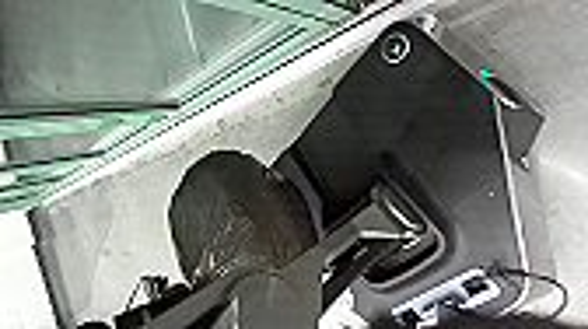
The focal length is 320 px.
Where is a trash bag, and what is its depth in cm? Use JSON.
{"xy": [243, 225], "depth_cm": 52.9}
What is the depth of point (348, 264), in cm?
52.5
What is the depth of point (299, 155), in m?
0.822
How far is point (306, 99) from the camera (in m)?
1.241
